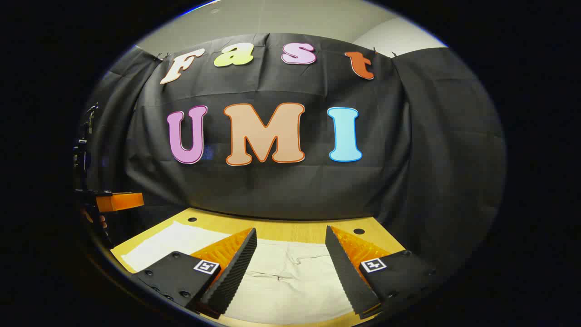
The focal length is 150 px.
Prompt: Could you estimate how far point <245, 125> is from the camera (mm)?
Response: approx. 621 millimeters

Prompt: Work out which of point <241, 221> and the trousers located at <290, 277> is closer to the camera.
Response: the trousers located at <290, 277>

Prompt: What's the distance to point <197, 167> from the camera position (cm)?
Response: approx. 65.4 centimeters

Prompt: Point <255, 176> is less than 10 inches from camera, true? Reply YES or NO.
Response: NO

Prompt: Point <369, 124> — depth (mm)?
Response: approx. 653 millimeters

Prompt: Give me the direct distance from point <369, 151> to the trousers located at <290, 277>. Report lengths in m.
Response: approx. 0.704 meters

